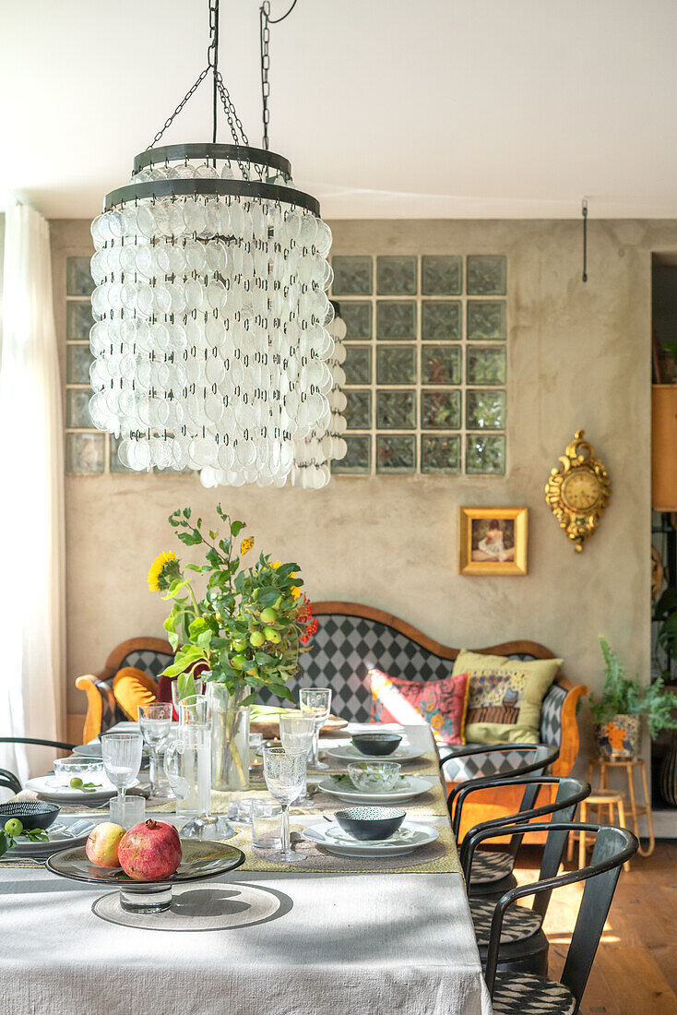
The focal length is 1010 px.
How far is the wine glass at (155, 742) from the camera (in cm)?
213.3
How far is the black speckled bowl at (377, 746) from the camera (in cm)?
273.8
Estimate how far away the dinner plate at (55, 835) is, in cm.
187.4
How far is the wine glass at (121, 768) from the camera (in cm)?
180.9
